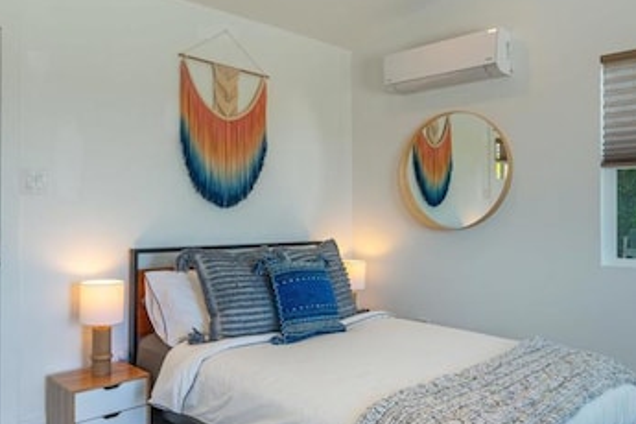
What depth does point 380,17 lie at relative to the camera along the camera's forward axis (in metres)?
4.15

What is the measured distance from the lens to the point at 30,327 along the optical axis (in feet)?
9.01

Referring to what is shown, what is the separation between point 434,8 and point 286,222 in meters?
1.90

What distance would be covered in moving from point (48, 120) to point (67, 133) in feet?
0.38

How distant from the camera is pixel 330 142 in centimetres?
449

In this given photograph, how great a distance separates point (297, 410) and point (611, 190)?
241 centimetres

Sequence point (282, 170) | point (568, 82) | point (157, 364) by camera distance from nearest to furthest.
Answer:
point (157, 364), point (568, 82), point (282, 170)

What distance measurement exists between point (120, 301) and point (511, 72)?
2.83 m

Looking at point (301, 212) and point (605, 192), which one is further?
point (301, 212)

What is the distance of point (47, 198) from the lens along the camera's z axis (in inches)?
110

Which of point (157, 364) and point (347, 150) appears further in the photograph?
point (347, 150)

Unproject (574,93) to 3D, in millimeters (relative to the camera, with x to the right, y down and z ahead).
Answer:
(1548, -726, 3421)

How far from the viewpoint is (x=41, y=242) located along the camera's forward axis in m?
2.79

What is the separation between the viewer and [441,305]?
4.04 m

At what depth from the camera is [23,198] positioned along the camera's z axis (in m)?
2.72

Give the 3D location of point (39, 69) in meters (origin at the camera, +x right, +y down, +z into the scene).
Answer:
(-1.49, -0.76, 2.77)

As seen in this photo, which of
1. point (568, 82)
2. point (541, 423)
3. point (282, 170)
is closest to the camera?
point (541, 423)

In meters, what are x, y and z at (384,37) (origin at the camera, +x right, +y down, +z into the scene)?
(0.51, -1.39, 4.35)

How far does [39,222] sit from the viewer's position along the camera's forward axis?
9.11 ft

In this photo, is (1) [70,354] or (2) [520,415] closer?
(2) [520,415]

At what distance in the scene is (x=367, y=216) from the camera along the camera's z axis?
4532mm

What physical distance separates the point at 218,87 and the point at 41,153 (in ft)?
4.21

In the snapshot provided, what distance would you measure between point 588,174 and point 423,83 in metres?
1.26
